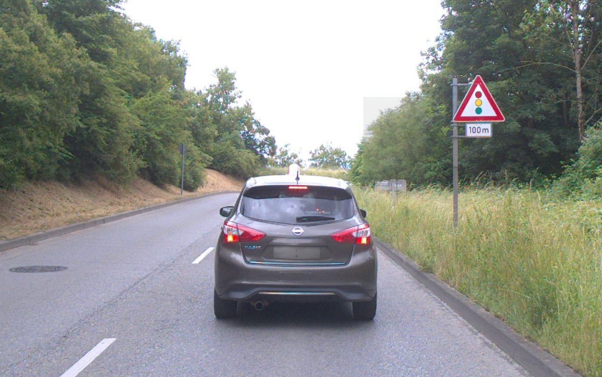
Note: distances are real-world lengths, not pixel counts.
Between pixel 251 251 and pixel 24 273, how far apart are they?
540 centimetres

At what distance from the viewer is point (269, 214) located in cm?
786

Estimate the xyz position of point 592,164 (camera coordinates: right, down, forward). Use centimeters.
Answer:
(905, -71, 2313)

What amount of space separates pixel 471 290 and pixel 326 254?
247 centimetres

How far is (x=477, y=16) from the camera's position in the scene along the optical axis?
106ft

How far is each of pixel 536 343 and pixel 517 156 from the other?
26.3 m

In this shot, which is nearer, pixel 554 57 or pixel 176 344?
pixel 176 344

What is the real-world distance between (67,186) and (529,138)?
1899 centimetres

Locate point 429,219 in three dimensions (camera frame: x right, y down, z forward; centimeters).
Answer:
(246, 56, 1434)

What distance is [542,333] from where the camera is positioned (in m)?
6.52

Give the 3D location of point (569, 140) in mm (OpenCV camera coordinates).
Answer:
(11082, -1890, 30809)

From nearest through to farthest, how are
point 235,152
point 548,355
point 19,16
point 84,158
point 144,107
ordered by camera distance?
point 548,355 < point 19,16 < point 84,158 < point 144,107 < point 235,152

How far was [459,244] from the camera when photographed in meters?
10.8

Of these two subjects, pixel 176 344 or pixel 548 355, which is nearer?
pixel 548 355

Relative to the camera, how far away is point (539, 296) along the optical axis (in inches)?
263

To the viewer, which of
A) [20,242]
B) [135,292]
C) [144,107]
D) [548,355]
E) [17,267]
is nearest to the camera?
[548,355]

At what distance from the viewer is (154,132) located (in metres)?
35.5

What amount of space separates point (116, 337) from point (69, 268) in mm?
5367

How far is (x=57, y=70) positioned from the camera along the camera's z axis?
18732 millimetres

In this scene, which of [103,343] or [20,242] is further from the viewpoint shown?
[20,242]

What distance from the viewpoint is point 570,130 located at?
106 ft

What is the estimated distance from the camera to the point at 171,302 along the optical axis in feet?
30.4

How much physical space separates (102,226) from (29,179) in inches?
213
